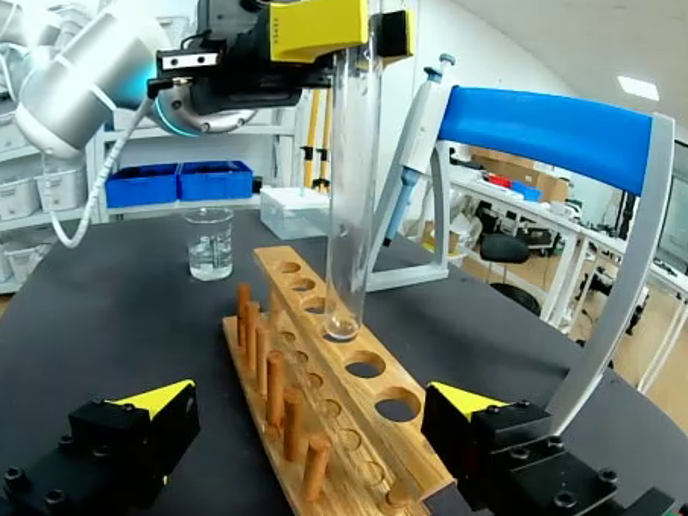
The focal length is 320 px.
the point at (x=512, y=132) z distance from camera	10 inches.
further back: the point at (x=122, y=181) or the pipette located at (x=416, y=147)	The point at (x=122, y=181).
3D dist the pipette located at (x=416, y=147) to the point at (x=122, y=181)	64 inches.
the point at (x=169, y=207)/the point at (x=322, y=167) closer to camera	The point at (x=169, y=207).
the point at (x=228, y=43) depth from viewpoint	6 inches.
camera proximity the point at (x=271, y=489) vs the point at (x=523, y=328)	The point at (x=271, y=489).
